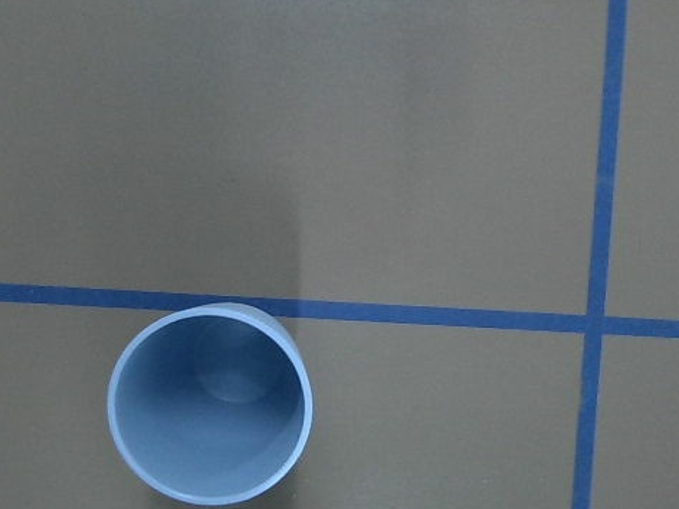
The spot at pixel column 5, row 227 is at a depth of 13.8 inches.
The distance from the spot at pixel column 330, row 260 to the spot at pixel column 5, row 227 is 7.0 inches.
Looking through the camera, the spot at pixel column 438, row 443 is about 14.3 inches away.
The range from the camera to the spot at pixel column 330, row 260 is 14.1 inches.
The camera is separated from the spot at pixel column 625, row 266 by 14.3 inches.
